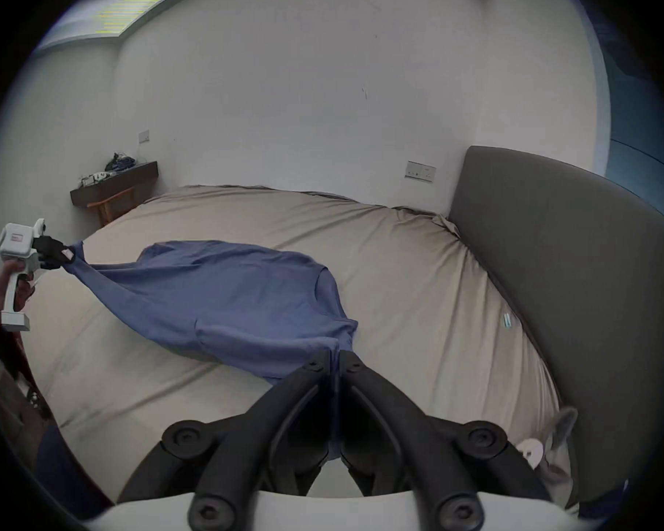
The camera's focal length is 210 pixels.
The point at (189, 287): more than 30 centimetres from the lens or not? yes
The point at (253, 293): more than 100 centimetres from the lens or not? no
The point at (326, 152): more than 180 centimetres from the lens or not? no
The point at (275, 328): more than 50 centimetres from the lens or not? no
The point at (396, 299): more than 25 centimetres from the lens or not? yes
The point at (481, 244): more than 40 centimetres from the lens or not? yes
